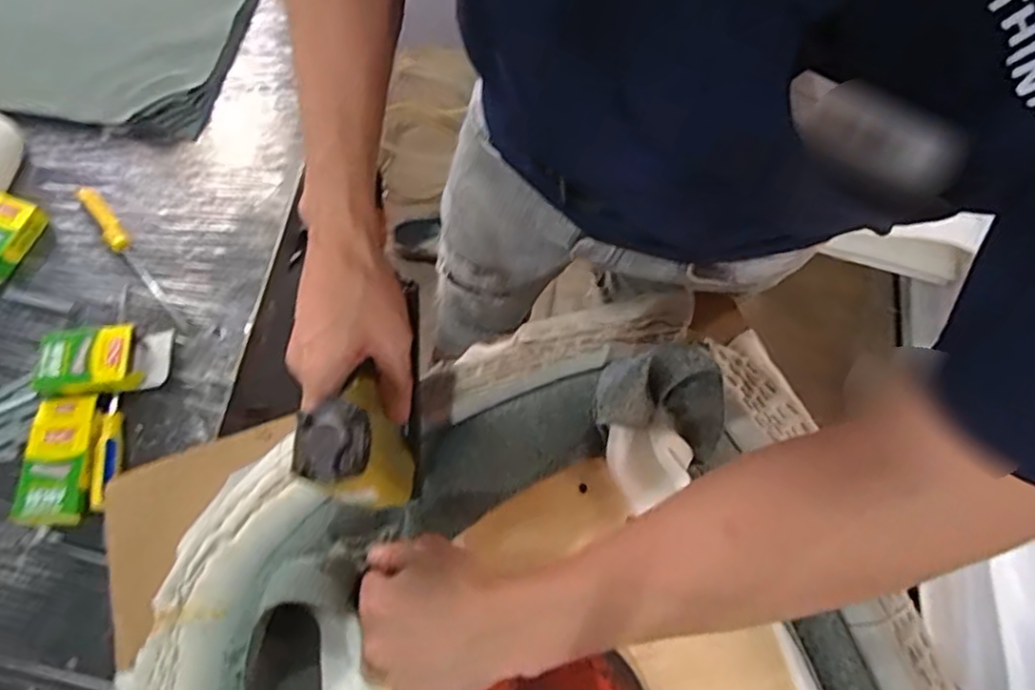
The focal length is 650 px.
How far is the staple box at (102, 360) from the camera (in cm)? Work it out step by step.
Edges: (35, 364), (171, 355)
Real span across the view ≈ 17.5 cm
Apparent span = √((171 − 35)² + (364 − 355)²) = 136 px
Depth = focal length × real span ÷ apparent span = 650 × 17.5 ÷ 136 = 83.6 cm
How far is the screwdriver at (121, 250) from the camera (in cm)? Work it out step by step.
Edges: (82, 185), (183, 334)
Real span across the view ≈ 25.2 cm
Apparent span = √((183 − 82)² + (334 − 185)²) = 180 px
Depth = focal length × real span ÷ apparent span = 650 × 25.2 ÷ 180 = 91.0 cm
